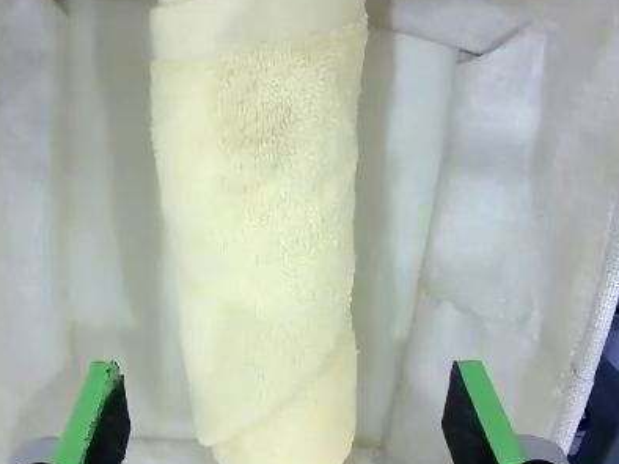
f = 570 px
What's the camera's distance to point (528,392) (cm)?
22.6 cm
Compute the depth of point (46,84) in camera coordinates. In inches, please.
8.7 in
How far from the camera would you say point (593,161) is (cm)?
18.6 cm
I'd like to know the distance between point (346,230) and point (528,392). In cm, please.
10.5 cm
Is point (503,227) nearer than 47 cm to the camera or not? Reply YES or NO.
YES
